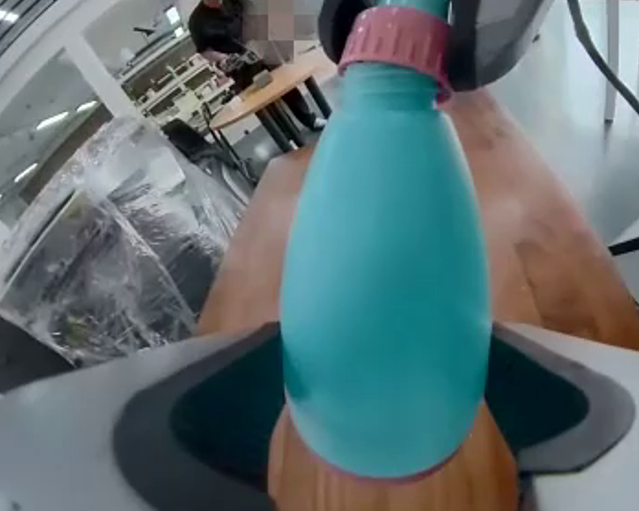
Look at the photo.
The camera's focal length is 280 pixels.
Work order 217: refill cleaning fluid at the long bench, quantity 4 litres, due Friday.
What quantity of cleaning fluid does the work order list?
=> The work order lists 4 litres of cleaning fluid.
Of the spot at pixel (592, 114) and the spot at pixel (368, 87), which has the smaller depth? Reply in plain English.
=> That would be the spot at pixel (368, 87).
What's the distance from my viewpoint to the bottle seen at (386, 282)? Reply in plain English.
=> Close to 6.2cm.
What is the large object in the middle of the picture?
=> A teal bottle
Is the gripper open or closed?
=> The gripper is open, with its two jaws spread apart.
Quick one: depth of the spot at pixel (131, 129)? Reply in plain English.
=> Roughly 60.3cm from the viewpoint.
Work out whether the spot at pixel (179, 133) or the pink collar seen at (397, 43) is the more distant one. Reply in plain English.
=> The spot at pixel (179, 133) is more distant.
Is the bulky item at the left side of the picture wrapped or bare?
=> It is wrapped in clear plastic.
